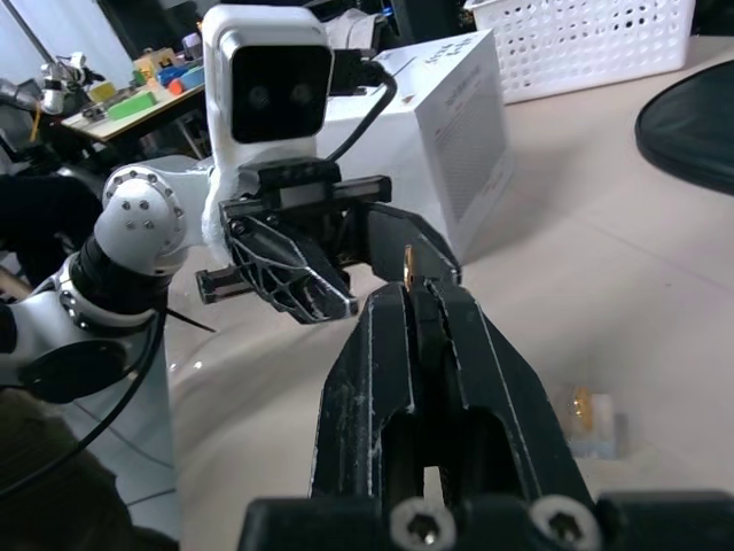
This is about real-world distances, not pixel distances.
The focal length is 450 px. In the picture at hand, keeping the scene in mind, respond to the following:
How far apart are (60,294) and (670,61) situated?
59.8 centimetres

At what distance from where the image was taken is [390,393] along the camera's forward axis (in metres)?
0.063

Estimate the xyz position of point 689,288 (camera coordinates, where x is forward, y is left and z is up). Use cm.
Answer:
(28.1, -20.8, -1.0)

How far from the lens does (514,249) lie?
0.367 metres

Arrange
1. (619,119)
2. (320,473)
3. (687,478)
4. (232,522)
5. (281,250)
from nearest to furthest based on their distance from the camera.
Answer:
(320,473)
(281,250)
(687,478)
(232,522)
(619,119)

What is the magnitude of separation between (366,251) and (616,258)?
0.727 ft

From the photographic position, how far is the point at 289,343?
1.255ft

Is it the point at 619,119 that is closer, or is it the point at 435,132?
the point at 435,132

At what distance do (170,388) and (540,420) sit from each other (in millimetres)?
392

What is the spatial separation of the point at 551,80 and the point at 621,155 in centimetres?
16.5

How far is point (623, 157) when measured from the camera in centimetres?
41.5

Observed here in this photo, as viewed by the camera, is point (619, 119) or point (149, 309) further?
point (619, 119)

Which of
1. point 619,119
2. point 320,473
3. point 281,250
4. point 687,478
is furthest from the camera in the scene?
point 619,119

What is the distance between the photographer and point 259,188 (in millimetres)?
179

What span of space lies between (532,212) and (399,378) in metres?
0.370

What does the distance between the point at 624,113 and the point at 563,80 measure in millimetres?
90

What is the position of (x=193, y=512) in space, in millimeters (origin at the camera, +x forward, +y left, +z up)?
(287, 108, -154)

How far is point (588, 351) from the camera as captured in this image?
0.874ft

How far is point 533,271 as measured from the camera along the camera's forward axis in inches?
13.41

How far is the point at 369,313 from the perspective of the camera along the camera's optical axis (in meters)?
0.077

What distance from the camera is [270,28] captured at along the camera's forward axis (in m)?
0.163

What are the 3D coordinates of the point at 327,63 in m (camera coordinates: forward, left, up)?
(0.177, 0.013, 0.083)

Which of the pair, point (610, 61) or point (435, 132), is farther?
point (610, 61)
